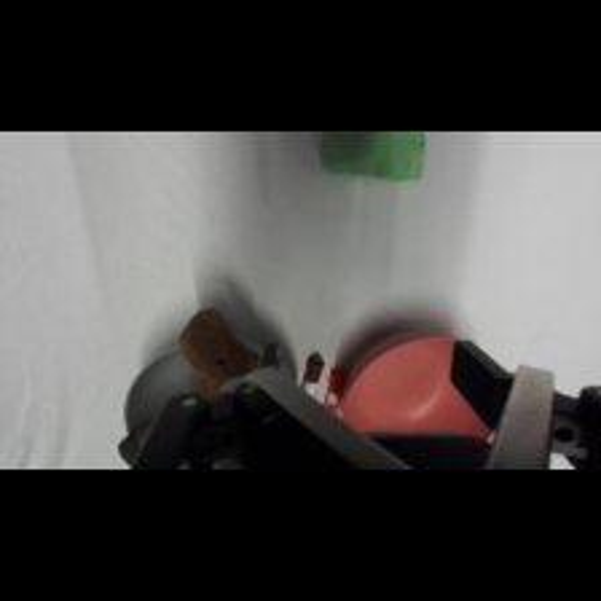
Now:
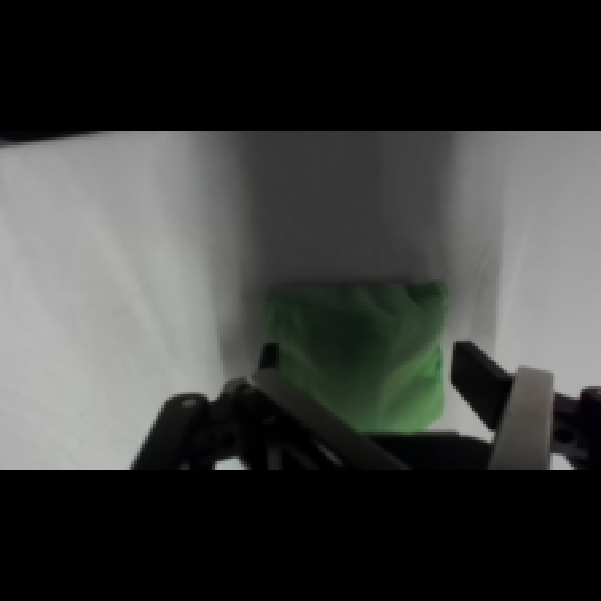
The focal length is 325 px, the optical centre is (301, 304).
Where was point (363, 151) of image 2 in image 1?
out of view
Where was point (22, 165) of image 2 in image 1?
out of view
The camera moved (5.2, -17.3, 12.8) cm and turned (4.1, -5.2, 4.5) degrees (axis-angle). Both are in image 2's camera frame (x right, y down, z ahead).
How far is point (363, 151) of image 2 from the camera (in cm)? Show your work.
In image 1: out of view, so can't triangulate
Depth by eye ≈ 15.5 cm
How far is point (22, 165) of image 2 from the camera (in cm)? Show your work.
In image 1: out of view, so can't triangulate
Depth by eye ≈ 15.4 cm
